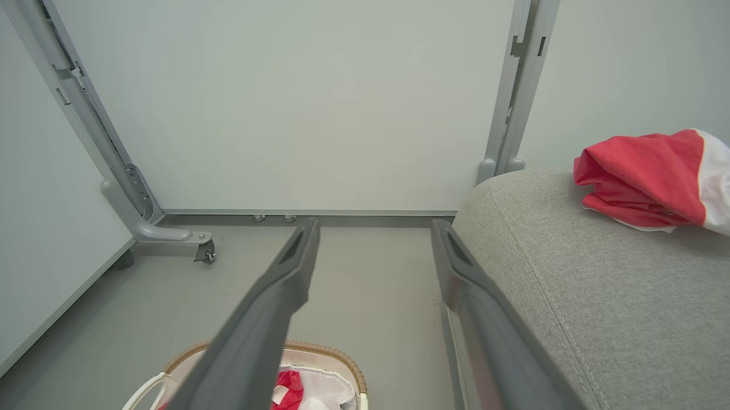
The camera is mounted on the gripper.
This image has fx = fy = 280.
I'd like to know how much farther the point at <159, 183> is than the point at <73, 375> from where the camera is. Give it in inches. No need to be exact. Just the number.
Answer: 11
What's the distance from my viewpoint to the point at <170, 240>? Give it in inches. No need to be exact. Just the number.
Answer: 29
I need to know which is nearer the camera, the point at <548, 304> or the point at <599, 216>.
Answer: point at <548, 304>
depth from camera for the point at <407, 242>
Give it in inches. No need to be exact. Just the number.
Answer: 31
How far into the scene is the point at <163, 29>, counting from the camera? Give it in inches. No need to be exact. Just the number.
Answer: 23
